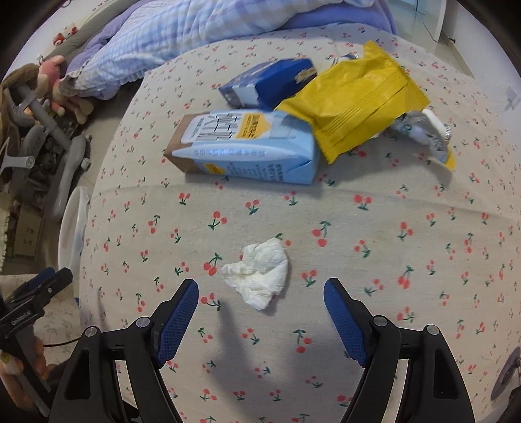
A speaker who always confuses left and right asks for 'the right one' of the yellow wrapper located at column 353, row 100 and the white tissue in this picture. Which do they actually want, the yellow wrapper or the white tissue?
the white tissue
Suppose the image is mirrored across its horizontal midline. Is the yellow wrapper then right or left of centre?
right
